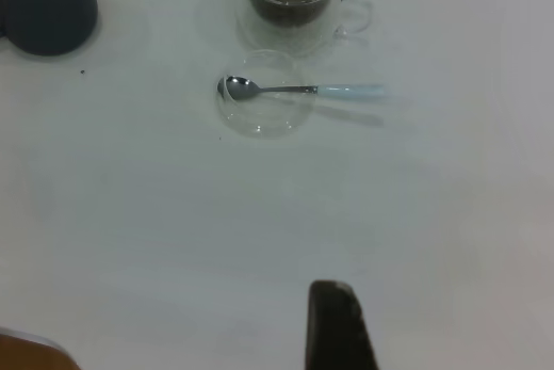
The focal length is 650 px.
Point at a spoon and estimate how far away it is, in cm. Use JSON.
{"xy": [242, 89], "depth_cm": 57.2}
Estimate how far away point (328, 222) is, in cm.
50.6
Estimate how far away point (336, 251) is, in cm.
49.3
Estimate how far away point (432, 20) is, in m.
0.61
